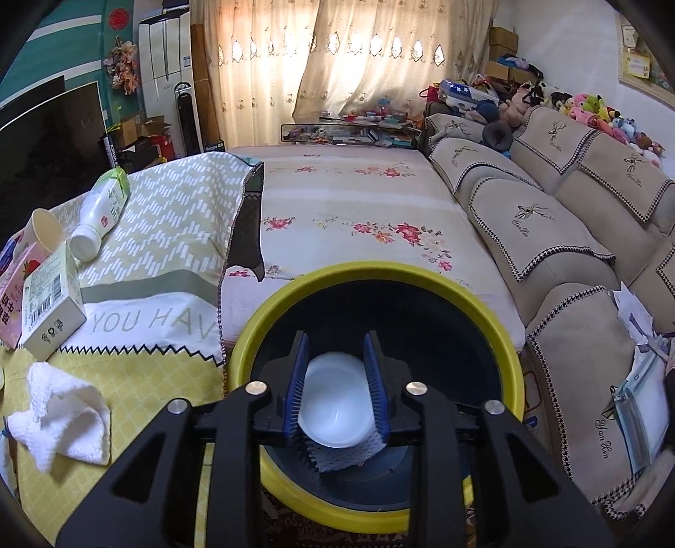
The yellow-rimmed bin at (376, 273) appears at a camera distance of 25.0 cm.
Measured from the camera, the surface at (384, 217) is 121.2 cm away.
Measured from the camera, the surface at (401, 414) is 6.7 cm away.
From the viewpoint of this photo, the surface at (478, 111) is 149.0 cm away.
